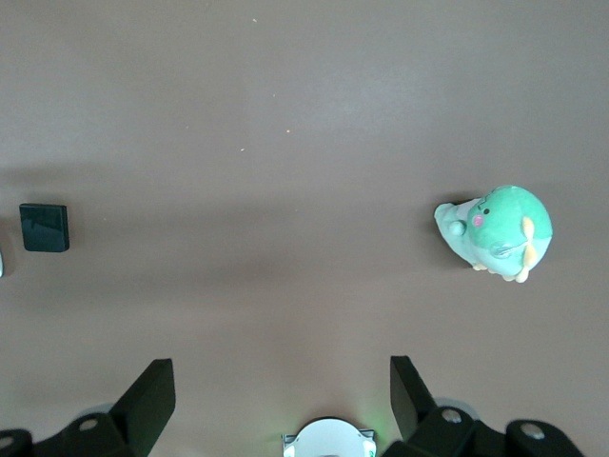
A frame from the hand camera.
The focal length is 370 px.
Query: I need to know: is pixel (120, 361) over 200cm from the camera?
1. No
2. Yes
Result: 1
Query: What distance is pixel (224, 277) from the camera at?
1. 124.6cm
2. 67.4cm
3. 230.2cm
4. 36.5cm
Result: 2
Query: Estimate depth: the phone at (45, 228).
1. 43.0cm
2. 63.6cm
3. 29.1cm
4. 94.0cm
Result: 2
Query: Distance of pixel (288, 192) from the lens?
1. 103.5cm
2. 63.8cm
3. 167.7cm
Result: 2
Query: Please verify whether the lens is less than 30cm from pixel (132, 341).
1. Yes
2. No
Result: 2
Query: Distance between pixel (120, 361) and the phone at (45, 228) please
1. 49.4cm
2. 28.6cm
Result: 2
